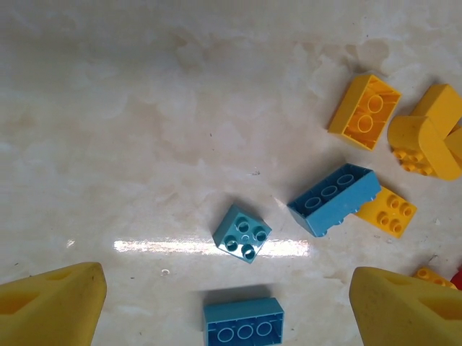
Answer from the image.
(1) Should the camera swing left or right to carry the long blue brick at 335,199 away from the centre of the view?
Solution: Left
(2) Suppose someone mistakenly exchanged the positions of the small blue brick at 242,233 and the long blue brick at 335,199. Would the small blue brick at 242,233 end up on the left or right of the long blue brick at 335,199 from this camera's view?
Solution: Right
